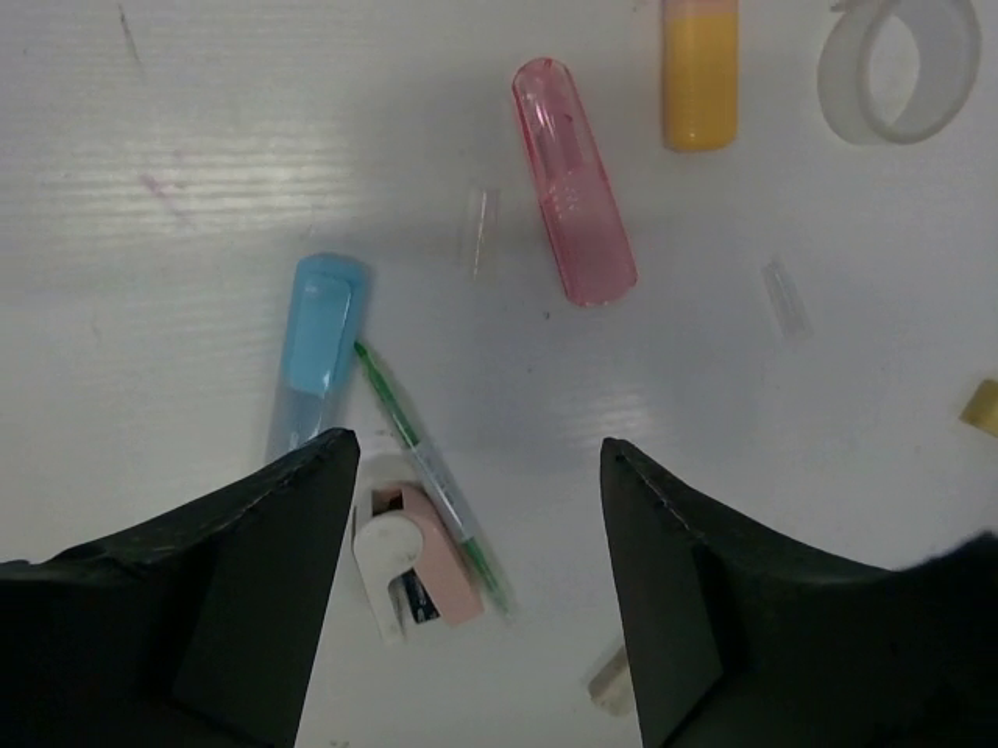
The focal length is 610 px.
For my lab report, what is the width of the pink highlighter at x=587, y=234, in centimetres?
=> approx. 2.4 cm
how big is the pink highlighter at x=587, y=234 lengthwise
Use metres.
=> approx. 0.086 m
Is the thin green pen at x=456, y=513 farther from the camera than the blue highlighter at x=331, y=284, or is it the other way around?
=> the thin green pen
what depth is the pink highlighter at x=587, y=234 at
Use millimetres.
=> approx. 216 mm
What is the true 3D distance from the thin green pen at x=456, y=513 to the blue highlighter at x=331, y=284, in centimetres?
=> approx. 10.6 cm
